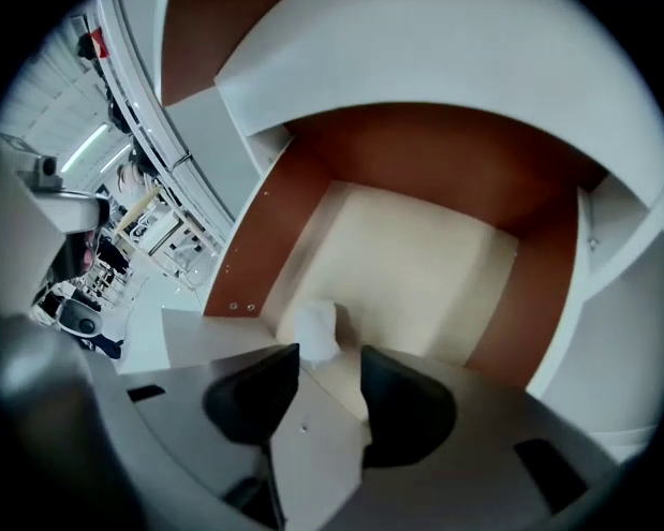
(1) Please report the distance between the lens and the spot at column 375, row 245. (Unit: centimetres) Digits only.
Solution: 19.2
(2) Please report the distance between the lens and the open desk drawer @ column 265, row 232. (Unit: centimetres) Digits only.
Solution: 20.3
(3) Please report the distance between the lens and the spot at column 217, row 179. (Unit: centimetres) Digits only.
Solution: 42.9
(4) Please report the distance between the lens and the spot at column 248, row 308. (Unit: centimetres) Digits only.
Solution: 23.5
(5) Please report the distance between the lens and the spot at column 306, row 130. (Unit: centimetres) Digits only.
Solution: 16.1
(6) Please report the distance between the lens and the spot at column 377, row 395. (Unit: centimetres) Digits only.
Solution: 7.3
